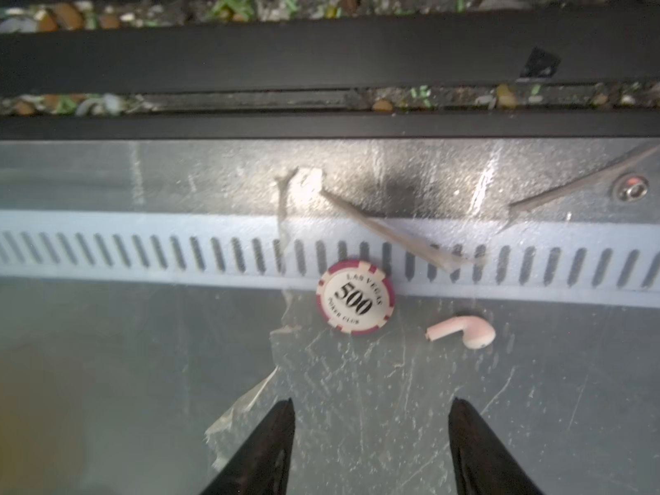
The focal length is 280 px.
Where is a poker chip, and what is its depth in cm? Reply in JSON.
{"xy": [354, 297], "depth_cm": 14.1}
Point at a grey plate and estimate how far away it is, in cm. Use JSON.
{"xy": [105, 364], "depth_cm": 18.8}
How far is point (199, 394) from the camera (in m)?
0.189
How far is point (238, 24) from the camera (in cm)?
10.9
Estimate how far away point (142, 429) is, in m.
0.212
